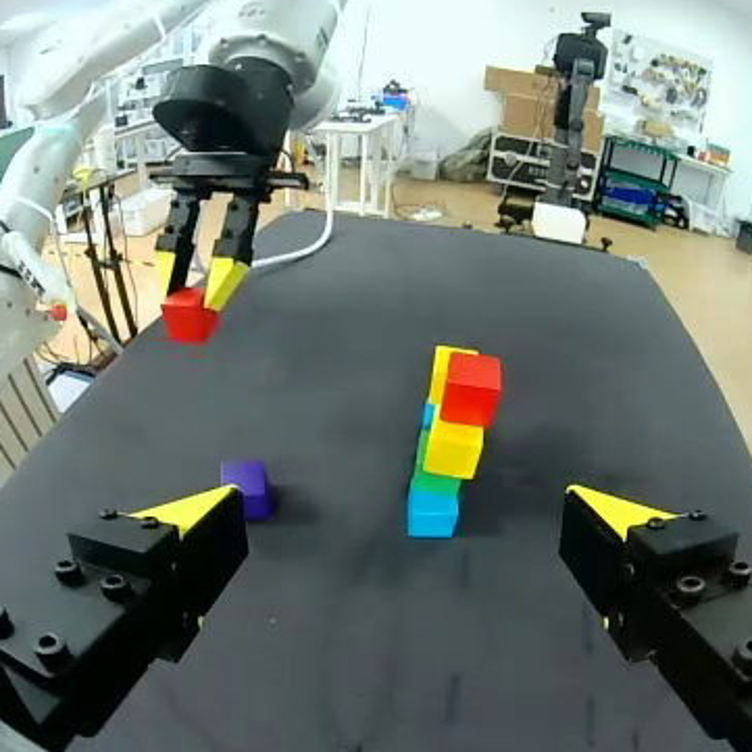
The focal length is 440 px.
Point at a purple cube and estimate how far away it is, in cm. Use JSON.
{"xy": [236, 473], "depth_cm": 27.1}
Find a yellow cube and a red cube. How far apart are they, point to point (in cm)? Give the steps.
Yellow cube: at (455, 448), depth ≈ 24.4 cm
Red cube: at (473, 386), depth ≈ 23.5 cm
Difference in the image plane ≈ 3.8 cm
Depth difference = 24.4 - 23.5 = 0.9 cm
Straight-line distance = sqrt(difference in the image plane^2 + depth difference^2) = sqrt(3.8^2 + 0.9^2) = 3.9 cm
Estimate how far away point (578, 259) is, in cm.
71.2
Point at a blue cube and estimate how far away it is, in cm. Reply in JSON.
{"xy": [432, 511], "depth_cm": 26.7}
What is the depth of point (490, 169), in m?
3.74
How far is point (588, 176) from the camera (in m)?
3.60
